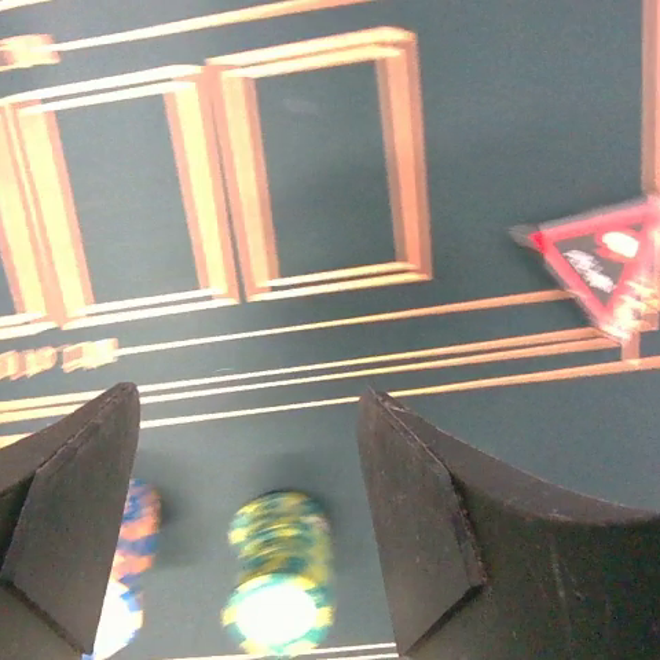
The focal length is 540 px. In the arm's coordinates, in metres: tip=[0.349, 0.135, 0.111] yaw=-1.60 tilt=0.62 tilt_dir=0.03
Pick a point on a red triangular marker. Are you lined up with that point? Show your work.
Red triangular marker: pixel (605, 255)
Going straight down, the gripper lands at: (262, 310)
Gap right in the image ≈ 0.151 m
Gap up in the image ≈ 0.028 m
Image right, in the arm's axes = (cos(yaw), sin(yaw)) = (cos(-1.60), sin(-1.60)) = (-0.029, -1.000)
Image up, in the arm's axes = (-sin(yaw), cos(yaw)) = (1.000, -0.029)
Move = gap right · image right + gap up · image up = 0.151 · (-0.029, -1.000) + 0.028 · (1.000, -0.029) = (0.024, -0.152) m
Target = tip + move = (0.349, 0.135) + (0.024, -0.152) = (0.373, -0.017) m
Distance to move = √(0.024² + (-0.152)²) = 0.154 m
Lined up (within 0.02 m)? 0.154 ≥ 0.02, so no
